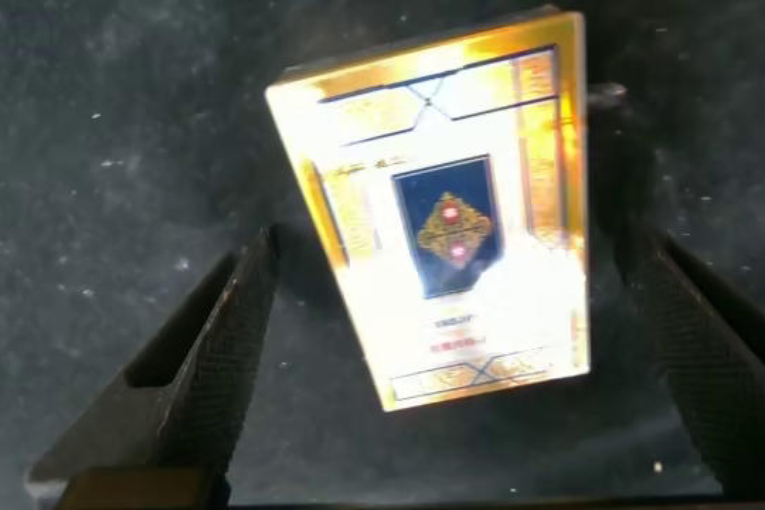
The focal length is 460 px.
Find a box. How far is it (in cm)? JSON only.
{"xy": [432, 125], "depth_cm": 9.1}
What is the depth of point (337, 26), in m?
0.096
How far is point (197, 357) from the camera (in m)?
0.078
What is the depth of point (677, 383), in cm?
9.5
